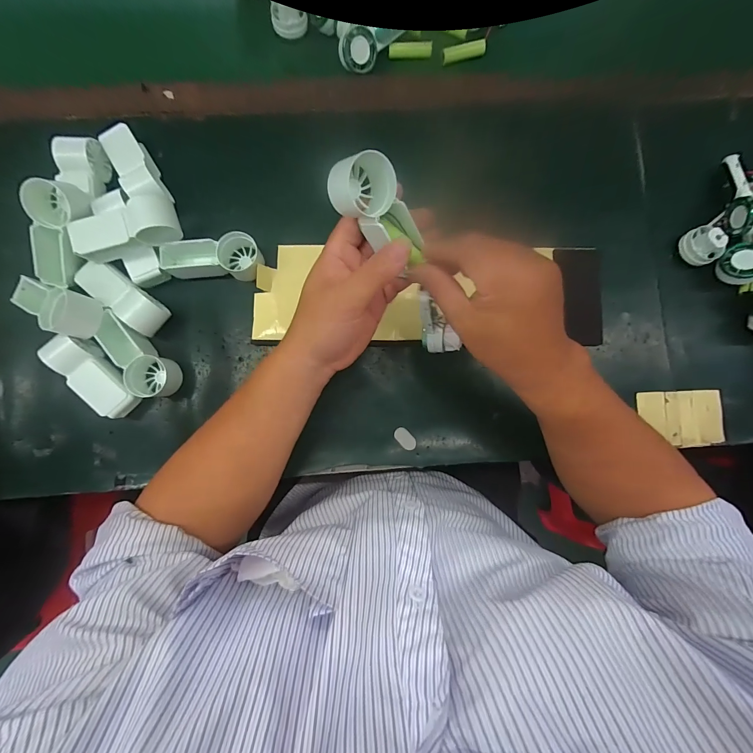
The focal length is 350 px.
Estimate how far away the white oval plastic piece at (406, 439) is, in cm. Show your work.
Edge pixels: (396, 428), (414, 449)
True size ≈ 2.9 cm
Size in pixels = √((414 − 396)² + (449 − 428)²) = 28 px
Distance from the camera = focal length × true size ÷ size in pixels = 350 × 2.9 ÷ 28 = 36.2 cm
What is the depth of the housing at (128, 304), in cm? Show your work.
Edge pixels: (82, 266), (160, 327)
True size ≈ 9.9 cm
Size in pixels = √((160 − 82)² + (327 − 266)²) = 99 px
Distance from the camera = focal length × true size ÷ size in pixels = 350 × 9.9 ÷ 99 = 35.0 cm
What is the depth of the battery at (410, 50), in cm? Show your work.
Edge pixels: (388, 51), (432, 50)
True size ≈ 5.2 cm
Size in pixels = √((432 − 388)² + (51 − 50)²) = 44 px
Distance from the camera = focal length × true size ÷ size in pixels = 350 × 5.2 ÷ 44 = 41.4 cm
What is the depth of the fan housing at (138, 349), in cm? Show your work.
Edge pixels: (100, 325), (178, 391)
True size ≈ 10.0 cm
Size in pixels = √((178 − 100)² + (391 − 325)²) = 102 px
Distance from the camera = focal length × true size ÷ size in pixels = 350 × 10.0 ÷ 102 = 34.3 cm
